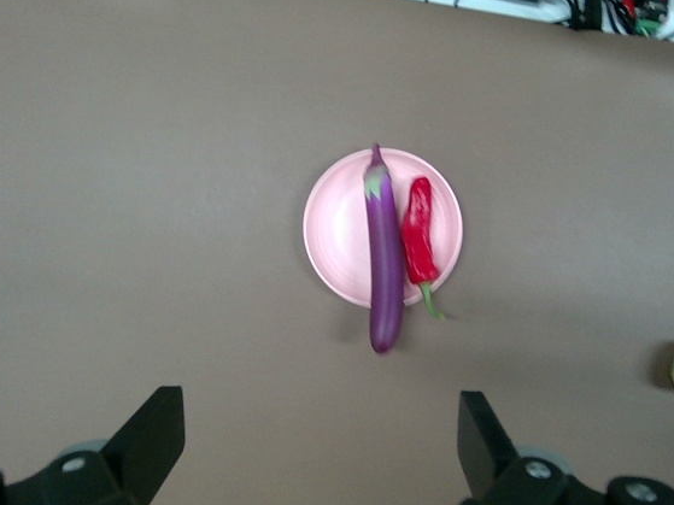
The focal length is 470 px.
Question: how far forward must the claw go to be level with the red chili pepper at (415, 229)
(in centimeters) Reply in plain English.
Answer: For the fingertips to be even with the red chili pepper at (415, 229), the arm must advance 41 cm.

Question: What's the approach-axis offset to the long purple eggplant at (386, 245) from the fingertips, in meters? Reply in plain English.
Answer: Projected onto the approach axis, the distance from the fingertips to the long purple eggplant at (386, 245) comes to 0.40 m.

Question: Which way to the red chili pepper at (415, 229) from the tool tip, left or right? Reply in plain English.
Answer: Relative to my fingers, the red chili pepper at (415, 229) is on my right.

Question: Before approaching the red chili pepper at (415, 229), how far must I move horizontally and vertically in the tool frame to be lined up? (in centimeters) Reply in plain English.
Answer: To center the red chili pepper at (415, 229) on the tool axis, the gripper moves 9 cm to the right and 4 cm up.

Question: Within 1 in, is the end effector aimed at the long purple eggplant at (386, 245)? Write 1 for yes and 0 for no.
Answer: 0

